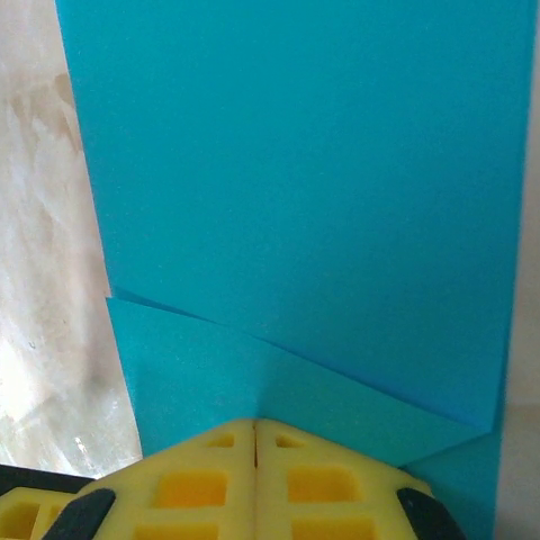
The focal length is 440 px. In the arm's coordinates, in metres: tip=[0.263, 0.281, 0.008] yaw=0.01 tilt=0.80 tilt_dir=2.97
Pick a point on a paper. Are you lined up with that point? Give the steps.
Paper: pixel (308, 168)
Where the gripper would land, going straight down: (260, 438)
Error right in the picture ≈ 0.011 m
Error up in the picture ≈ 0.057 m
Picture right, in the arm's axes = (cos(yaw), sin(yaw)) = (cos(0.01), sin(0.01)) = (1.000, 0.010)
Picture up, in the arm's axes = (-sin(yaw), cos(yaw)) = (-0.010, 1.000)
Move = error right × picture right + error up × picture up = 0.011 × (1.000, 0.010) + 0.057 × (-0.010, 1.000) = (0.010, 0.057) m
Goal = tip + move = (0.263, 0.281) + (0.010, 0.057) = (0.273, 0.338) m
Length of the move = √(0.010² + 0.057²) = 0.058 m
Lined up (within 0.02 m)? 0.058 ≥ 0.02, so no
